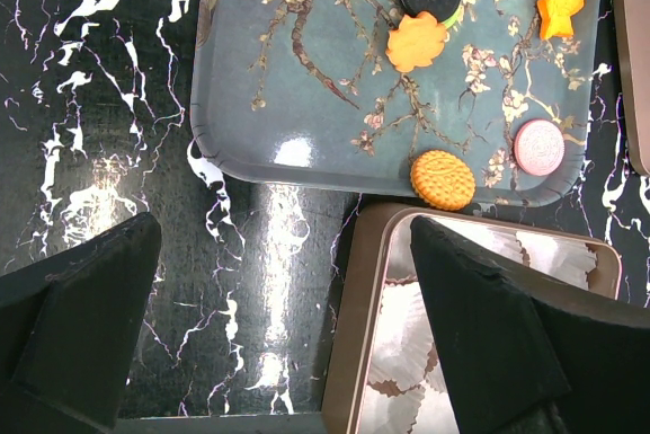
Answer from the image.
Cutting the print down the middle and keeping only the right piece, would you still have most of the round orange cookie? yes
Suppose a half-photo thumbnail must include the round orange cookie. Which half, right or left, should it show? right
